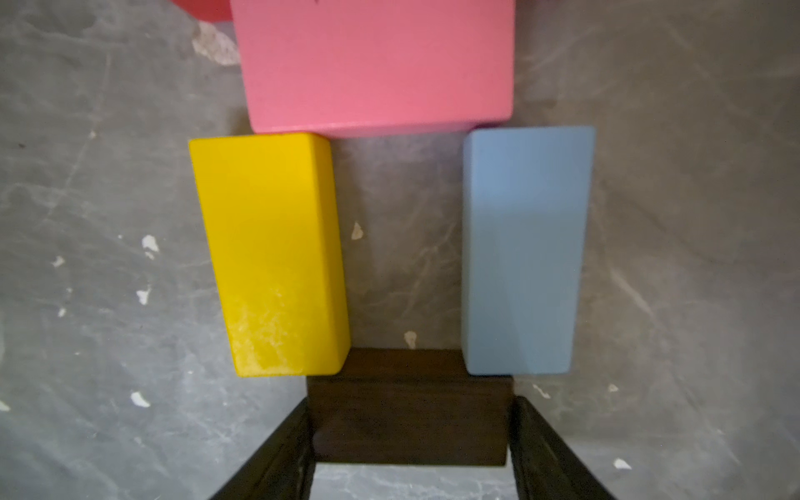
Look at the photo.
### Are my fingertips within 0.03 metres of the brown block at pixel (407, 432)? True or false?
True.

